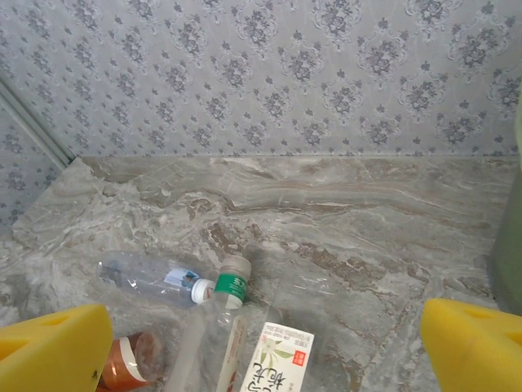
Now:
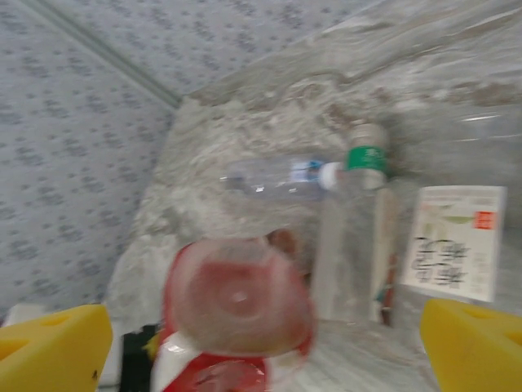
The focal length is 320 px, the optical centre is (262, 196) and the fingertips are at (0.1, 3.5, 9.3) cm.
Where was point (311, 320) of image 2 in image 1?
out of view
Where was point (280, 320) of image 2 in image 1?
out of view
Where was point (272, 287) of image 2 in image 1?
out of view
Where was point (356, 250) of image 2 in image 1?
[208, 361]
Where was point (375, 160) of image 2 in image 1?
[238, 288]
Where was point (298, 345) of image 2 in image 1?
out of view
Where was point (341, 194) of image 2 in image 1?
[206, 307]
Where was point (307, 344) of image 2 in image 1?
out of view
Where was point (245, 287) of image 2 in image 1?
out of view
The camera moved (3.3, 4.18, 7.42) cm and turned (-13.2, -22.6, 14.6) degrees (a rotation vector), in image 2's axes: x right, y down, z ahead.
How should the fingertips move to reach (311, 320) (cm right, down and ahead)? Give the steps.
Match in image 1: out of view, so can't triangulate
Depth by eye ≈ 14.7 cm
Right of the camera = (x − centre x) × depth / focal length = (311 − 262) × 14.7 / 320 = 2.3 cm
Down from the camera = (y − centre y) × depth / focal length = (320 − 196) × 14.7 / 320 = 5.7 cm
From the fingertips = (right, down, depth) − fingertips = (2.3, 5.7, 14.7) − (0.1, 3.5, 9.3) = (2.2, 2.2, 5.4) cm
Between the fingers? no
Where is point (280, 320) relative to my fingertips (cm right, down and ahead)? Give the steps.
Match in image 1: out of view, so can't triangulate
Depth by eye ≈ 14.0 cm
Right of the camera = (x − centre x) × depth / focal length = (280 − 262) × 14.0 / 320 = 0.8 cm
Down from the camera = (y − centre y) × depth / focal length = (320 − 196) × 14.0 / 320 = 5.4 cm
From the fingertips = (right, down, depth) − fingertips = (0.8, 5.4, 14.0) − (0.1, 3.5, 9.3) = (0.7, 1.9, 4.7) cm
Between the fingers? no
